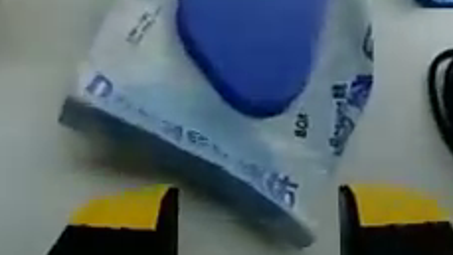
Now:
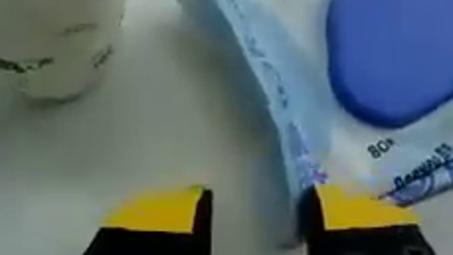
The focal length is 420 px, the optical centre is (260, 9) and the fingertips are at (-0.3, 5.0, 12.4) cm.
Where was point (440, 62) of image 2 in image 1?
[283, 29]
